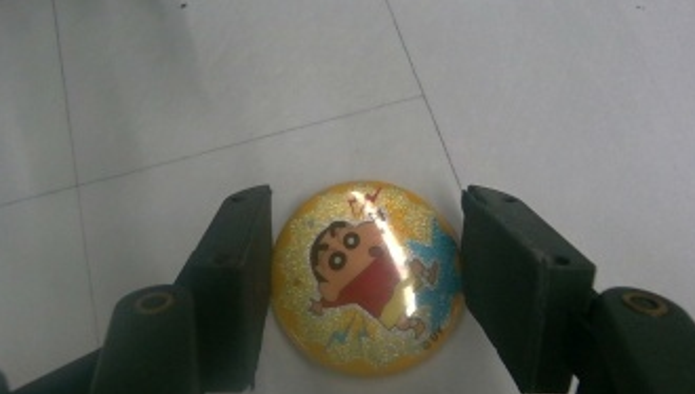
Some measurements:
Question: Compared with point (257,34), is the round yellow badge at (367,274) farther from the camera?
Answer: Nope.

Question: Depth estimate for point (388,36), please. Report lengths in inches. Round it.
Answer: About 5 inches.

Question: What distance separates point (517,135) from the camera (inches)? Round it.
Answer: About 5 inches.

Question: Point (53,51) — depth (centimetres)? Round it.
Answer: About 12 centimetres.

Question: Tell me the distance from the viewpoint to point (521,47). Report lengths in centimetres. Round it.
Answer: About 13 centimetres.

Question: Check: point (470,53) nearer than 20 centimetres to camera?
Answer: Yep.

